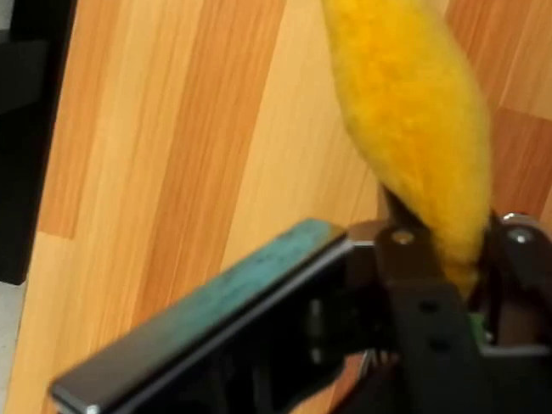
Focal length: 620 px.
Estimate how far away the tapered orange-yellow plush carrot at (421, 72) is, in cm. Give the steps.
True size ≈ 3.2 cm
Opposite edges: (340, 106), (466, 54)
Size in pixels = √((466 - 340)² + (106 - 54)²) = 136 px
Distance = focal length × true size / size in pixels = 620 × 3.2 / 136 = 14.6 cm
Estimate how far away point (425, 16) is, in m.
0.147
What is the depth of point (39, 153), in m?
0.817
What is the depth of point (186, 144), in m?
0.249
